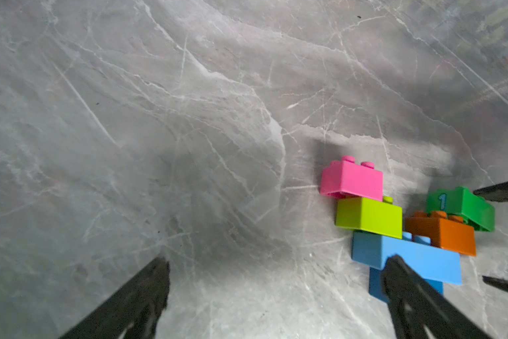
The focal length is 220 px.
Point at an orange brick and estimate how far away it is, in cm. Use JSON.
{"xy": [451, 235], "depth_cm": 15.5}
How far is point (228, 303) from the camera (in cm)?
13.5
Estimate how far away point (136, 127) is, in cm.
14.8
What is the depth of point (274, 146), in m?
0.171
